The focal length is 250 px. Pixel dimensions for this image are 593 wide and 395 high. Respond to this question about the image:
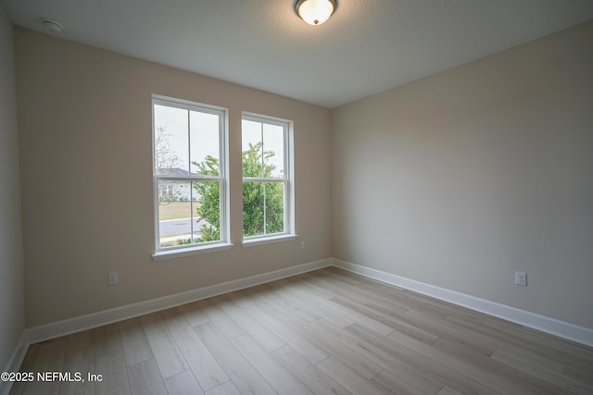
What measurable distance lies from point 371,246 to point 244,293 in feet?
6.32

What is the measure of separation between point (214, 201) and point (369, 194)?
221cm

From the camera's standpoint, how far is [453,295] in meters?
2.88

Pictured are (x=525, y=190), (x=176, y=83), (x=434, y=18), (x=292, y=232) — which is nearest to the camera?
(x=434, y=18)

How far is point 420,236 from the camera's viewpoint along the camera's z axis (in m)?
3.20

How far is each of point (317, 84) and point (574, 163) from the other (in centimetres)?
267

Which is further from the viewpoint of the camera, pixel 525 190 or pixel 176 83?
pixel 176 83

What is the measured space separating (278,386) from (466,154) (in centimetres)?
286

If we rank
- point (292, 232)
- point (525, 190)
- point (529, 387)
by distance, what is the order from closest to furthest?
point (529, 387) → point (525, 190) → point (292, 232)

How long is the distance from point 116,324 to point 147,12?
2.74m

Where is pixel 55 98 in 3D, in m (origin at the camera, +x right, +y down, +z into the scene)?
(-2.12, -0.87, 2.21)

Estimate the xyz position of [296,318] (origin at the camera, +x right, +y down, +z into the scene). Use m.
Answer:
(0.00, 1.22, 2.54)

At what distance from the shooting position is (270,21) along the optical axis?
2.05 meters

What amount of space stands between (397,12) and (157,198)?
2.86 m

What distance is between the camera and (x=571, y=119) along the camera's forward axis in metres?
2.17

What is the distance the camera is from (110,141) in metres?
2.46

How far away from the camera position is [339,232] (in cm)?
427

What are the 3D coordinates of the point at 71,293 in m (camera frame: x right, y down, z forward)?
(-2.03, 0.87, 2.28)

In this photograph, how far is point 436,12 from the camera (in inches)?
76.7

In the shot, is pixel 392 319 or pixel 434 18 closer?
pixel 434 18

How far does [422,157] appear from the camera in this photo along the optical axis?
3164mm

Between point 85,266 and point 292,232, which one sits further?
point 292,232

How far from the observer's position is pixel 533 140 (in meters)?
2.35
